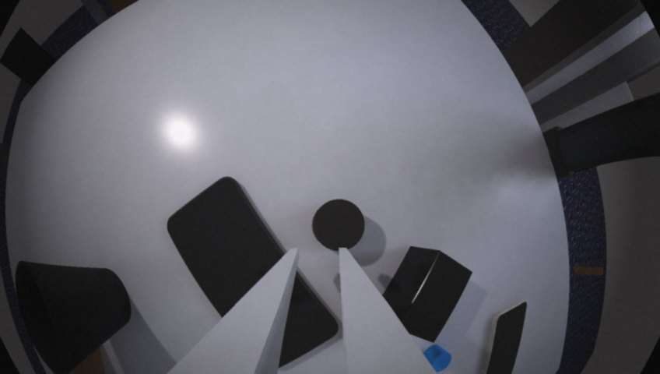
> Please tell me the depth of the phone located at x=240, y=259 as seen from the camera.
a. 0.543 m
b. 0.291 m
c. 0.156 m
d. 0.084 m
c
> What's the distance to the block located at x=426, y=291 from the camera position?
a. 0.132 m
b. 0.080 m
a
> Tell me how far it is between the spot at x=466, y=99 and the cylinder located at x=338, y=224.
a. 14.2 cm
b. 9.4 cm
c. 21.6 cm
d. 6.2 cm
c
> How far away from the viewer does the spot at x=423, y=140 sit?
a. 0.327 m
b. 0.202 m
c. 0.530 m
b
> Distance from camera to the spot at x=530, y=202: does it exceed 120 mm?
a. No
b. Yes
b
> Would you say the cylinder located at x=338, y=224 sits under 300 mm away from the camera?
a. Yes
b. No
a
